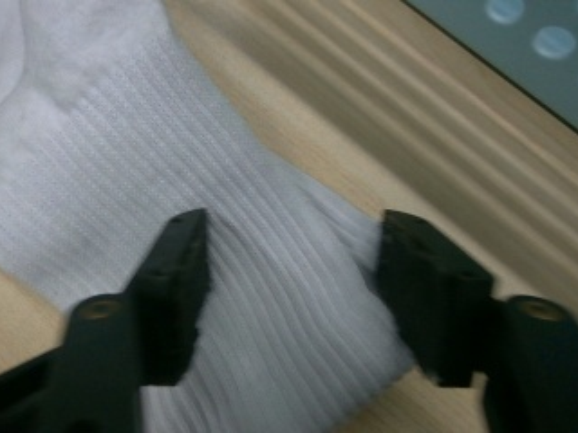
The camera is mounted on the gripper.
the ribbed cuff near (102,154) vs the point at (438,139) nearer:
The ribbed cuff near (102,154).
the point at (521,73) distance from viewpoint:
11.8 cm.
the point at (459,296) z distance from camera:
6.9 cm.
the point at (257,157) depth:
9.8 cm.
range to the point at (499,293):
11.8 cm.
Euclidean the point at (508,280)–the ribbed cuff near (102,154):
11.8 cm.
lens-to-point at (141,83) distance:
10.0 cm.
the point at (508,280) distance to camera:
11.8 cm.
